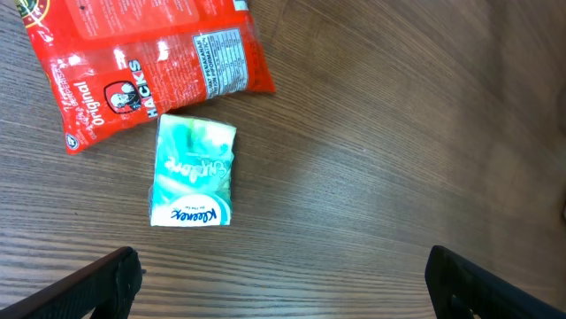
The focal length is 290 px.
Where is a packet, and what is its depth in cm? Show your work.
Pixel: (191, 203)
Edges: (189, 226), (195, 118)
Size in pixels = √((195 − 189)² + (226 − 118)²) = 108 px
Real size ≈ 7.1 cm
Depth = focal length × real size ÷ size in pixels = 290 × 7.1 ÷ 108 = 19.1 cm
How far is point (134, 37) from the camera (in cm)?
15.7
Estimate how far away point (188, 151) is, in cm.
18.6
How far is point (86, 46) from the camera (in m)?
0.146
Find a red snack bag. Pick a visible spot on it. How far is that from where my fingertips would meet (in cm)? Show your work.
Where the fingertips would meet: at (280, 262), depth ≈ 9.5 cm
Red snack bag: at (140, 57), depth ≈ 15.9 cm
Ahead = object depth − fingertip depth = 15.9 − 9.5 = 6.4 cm
Right of the fingertips ≈ -7.9 cm
Down from the fingertips ≈ -9.1 cm
Distance = √(ahead² + right² + down²) = √(6.4² + (-7.9)² + (-9.1)²) = 13.6 cm
